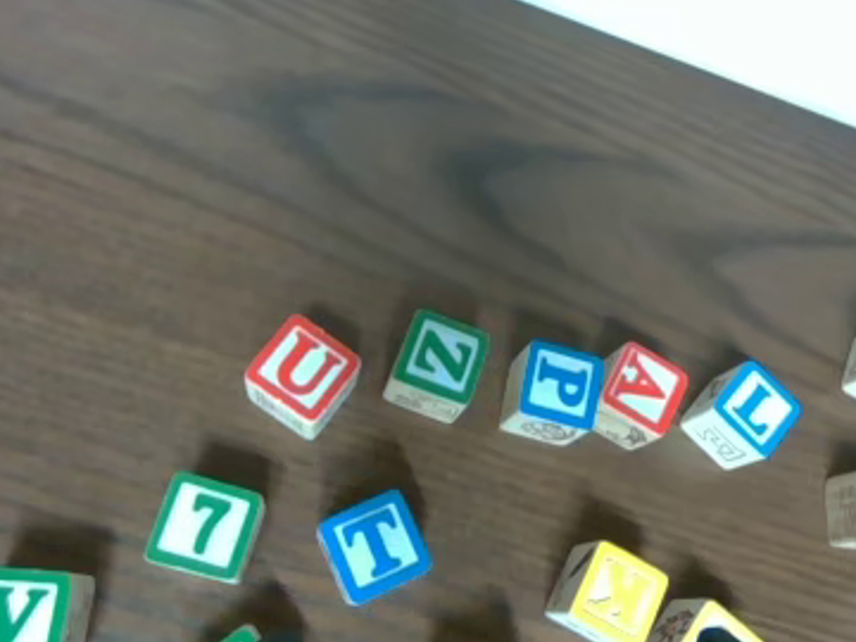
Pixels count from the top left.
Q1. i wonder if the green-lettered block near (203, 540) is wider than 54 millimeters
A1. nope

